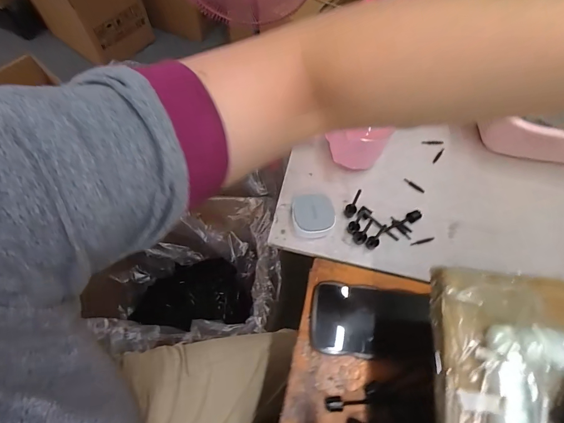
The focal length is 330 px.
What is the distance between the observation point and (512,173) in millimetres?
494

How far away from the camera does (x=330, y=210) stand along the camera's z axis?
0.418m

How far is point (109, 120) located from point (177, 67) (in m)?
0.044

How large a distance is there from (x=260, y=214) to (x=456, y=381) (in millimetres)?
555

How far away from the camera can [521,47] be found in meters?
0.141

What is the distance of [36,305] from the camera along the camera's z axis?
0.150 meters

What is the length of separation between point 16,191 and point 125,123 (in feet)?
0.164

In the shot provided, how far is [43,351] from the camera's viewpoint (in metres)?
0.166

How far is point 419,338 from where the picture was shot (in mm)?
431

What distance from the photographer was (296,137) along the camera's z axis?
20.0 centimetres

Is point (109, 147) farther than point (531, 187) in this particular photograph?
No

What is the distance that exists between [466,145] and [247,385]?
0.488 metres

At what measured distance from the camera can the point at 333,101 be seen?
7.12 inches

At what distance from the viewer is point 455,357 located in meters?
0.244

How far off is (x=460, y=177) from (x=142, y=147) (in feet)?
1.530

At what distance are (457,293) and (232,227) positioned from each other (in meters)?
0.603

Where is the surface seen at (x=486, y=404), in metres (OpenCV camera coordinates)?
(0.137, 0.129, 0.223)

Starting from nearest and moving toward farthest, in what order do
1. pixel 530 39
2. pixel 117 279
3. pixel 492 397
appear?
pixel 530 39, pixel 492 397, pixel 117 279

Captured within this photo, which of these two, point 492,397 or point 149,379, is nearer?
point 492,397

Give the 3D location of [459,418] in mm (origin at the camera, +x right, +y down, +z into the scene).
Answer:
(120, 140, 226)

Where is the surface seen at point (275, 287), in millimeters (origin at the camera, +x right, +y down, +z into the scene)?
(-13, 151, 665)

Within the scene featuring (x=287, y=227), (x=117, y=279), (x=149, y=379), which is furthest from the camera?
(x=117, y=279)

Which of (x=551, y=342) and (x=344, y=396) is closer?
(x=551, y=342)
